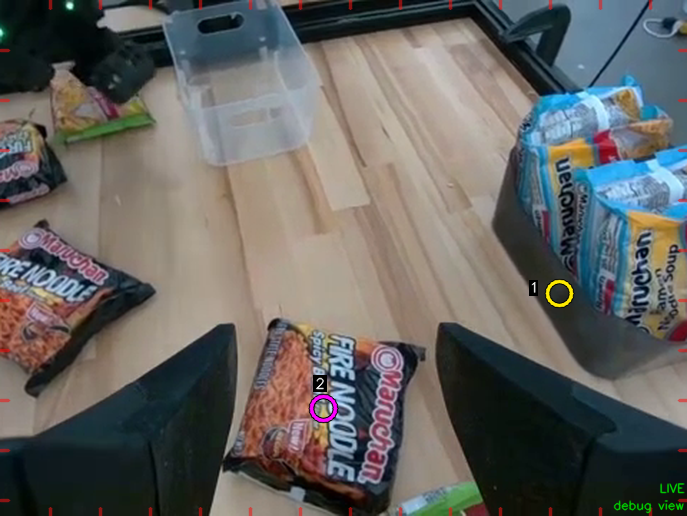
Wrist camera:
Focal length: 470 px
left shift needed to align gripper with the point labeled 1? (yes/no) No
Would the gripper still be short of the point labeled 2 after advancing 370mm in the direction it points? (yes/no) No
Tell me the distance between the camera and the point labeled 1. 367mm
